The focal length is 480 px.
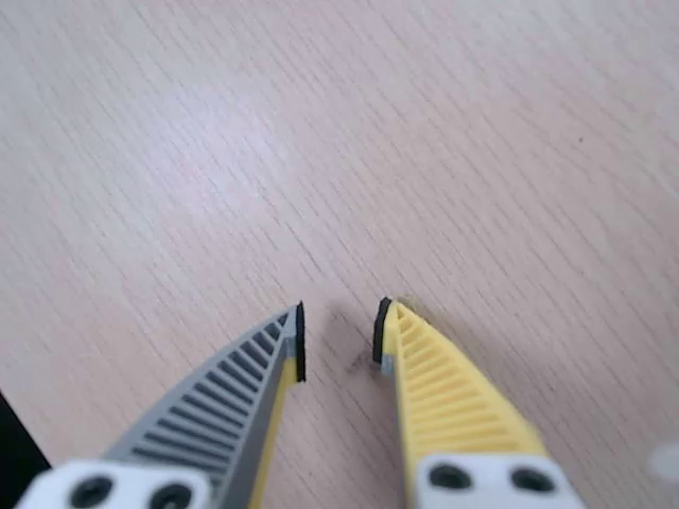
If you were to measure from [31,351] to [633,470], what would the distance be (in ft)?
0.56

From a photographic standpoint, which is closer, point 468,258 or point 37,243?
point 468,258

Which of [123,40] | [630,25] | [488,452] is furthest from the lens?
[123,40]

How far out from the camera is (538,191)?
11.9 centimetres

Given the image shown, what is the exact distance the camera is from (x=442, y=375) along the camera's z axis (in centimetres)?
9.8

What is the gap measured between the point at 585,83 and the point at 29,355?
0.17 metres

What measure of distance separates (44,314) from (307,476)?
9.2 cm

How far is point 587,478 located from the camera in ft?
0.40

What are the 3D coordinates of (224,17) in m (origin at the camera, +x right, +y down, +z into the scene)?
(-0.028, -0.062, 0.130)

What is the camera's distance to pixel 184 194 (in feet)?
0.45

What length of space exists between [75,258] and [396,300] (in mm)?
95

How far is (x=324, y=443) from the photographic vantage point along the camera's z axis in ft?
0.44

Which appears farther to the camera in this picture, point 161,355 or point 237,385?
point 161,355

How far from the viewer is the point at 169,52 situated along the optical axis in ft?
0.44

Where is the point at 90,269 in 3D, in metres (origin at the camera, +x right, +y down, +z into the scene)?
(-0.070, 0.006, 0.143)

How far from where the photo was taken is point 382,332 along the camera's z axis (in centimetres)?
12.0

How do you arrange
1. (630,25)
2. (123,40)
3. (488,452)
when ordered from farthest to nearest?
(123,40) → (630,25) → (488,452)

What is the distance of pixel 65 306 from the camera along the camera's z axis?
0.14m

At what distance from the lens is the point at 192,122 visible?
13.4 cm

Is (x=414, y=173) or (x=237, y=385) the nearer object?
(x=237, y=385)

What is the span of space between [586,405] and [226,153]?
0.11 meters

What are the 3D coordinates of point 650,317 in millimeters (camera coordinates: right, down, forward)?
(77, 17, 116)
